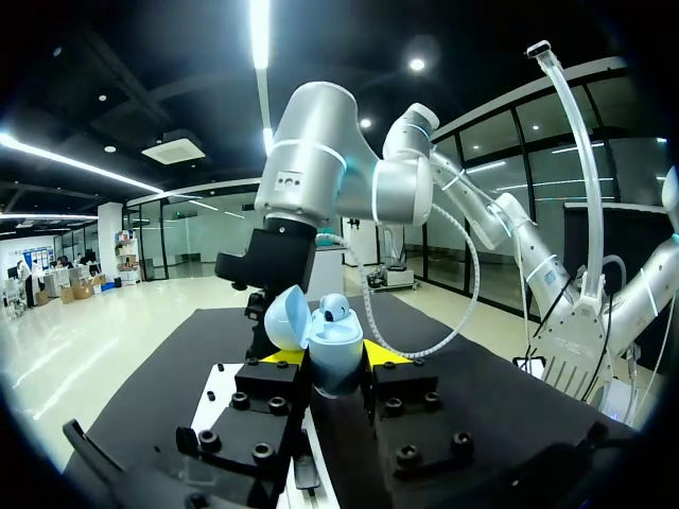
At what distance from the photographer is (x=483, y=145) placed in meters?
2.208

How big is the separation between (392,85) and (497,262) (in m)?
2.513

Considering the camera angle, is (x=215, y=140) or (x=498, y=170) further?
(x=215, y=140)

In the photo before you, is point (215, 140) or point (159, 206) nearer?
point (215, 140)

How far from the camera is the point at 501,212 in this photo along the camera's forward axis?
0.525 metres

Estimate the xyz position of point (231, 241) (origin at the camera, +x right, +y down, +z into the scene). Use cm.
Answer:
(-262.3, -40.8, 481.5)

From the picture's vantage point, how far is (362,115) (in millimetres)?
2834

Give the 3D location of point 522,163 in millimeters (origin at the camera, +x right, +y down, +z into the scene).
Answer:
(1993, -1052, 1713)

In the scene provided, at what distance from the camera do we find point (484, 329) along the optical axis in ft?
5.555

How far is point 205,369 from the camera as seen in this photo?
311 mm

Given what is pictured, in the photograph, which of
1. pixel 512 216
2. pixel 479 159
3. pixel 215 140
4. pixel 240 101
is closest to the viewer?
pixel 512 216

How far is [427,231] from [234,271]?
12.005ft

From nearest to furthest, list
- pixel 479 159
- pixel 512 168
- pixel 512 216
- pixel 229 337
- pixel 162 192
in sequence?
pixel 229 337
pixel 512 216
pixel 512 168
pixel 479 159
pixel 162 192

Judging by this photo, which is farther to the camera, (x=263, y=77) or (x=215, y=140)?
(x=215, y=140)

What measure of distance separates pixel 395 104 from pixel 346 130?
312.2cm

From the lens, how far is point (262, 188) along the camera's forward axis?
227 millimetres

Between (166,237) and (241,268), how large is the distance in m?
6.087

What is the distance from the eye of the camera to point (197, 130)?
2.447 metres

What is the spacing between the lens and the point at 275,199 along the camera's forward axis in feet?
0.706

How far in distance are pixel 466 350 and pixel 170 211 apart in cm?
634.5

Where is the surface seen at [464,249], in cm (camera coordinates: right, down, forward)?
(165.4, -12.0, 273.8)

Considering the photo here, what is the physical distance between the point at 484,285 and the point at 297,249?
2876 mm

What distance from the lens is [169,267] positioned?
14.466 feet
